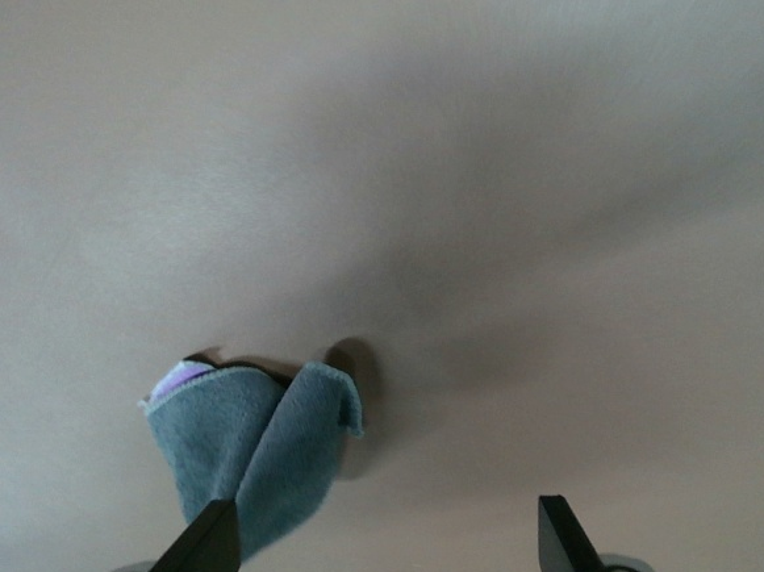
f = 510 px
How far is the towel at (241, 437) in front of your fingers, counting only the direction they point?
4.8 inches
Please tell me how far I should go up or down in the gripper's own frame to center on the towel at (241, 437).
down 0.9 inches
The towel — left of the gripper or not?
yes
